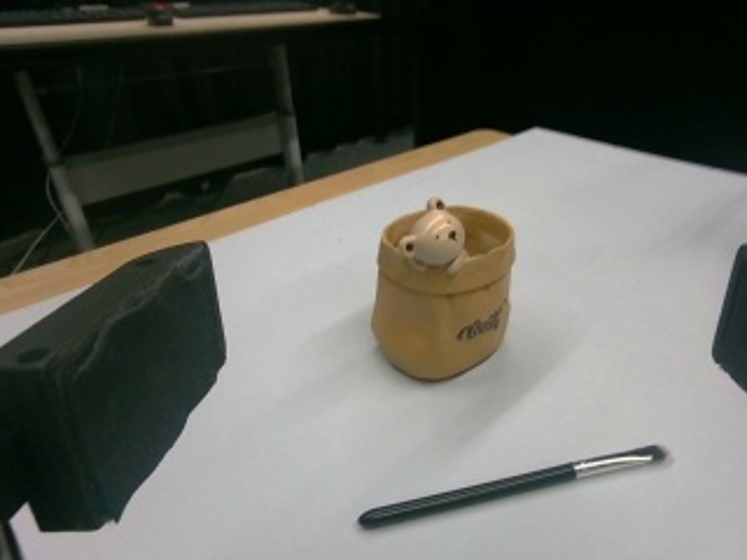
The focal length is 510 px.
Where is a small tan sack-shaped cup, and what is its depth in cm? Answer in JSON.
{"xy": [442, 290], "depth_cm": 26.4}
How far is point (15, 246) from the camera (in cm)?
164.9
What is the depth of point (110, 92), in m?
1.61
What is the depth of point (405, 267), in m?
0.27
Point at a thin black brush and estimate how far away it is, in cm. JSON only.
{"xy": [512, 484], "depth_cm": 23.3}
